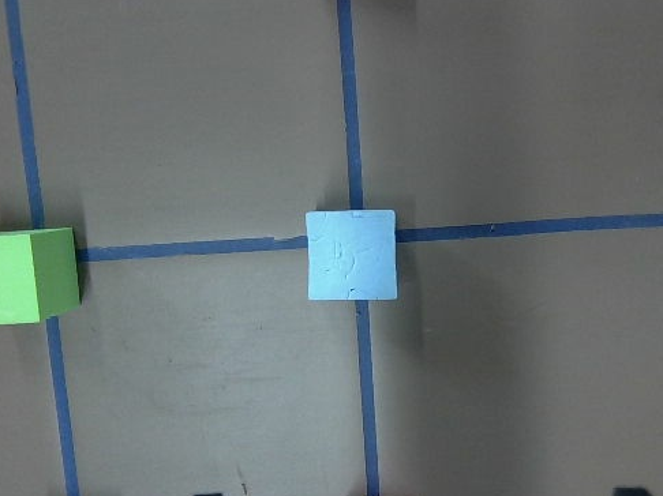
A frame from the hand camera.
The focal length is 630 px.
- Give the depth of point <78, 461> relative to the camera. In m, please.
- 0.504m.
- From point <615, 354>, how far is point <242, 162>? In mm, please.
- 319mm.
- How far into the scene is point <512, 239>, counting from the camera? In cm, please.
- 46.9cm.
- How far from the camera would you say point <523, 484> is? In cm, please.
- 48.5cm.
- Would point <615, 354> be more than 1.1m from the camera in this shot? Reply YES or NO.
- NO.
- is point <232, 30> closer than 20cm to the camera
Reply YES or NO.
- NO.
